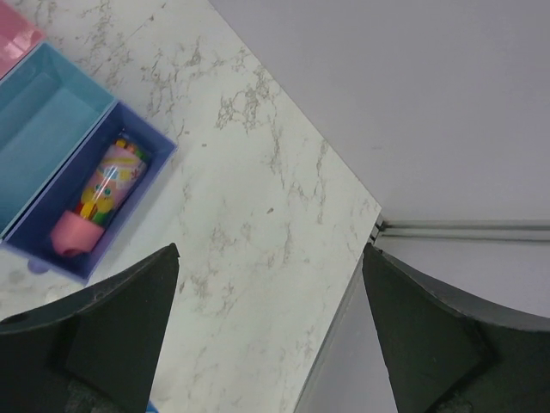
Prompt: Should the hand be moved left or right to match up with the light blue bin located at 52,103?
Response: Left.

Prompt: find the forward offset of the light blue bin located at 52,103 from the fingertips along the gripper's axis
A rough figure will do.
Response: 24 centimeters.

